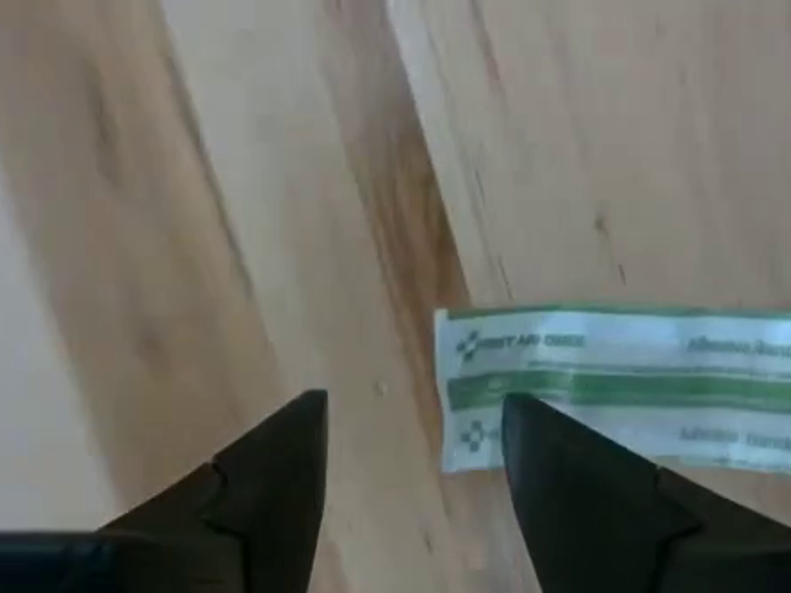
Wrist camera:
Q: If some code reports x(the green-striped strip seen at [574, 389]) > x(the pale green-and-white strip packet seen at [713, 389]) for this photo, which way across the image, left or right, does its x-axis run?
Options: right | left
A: left
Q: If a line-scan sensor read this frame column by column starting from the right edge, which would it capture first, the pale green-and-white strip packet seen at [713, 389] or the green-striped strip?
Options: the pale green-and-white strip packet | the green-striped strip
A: the pale green-and-white strip packet
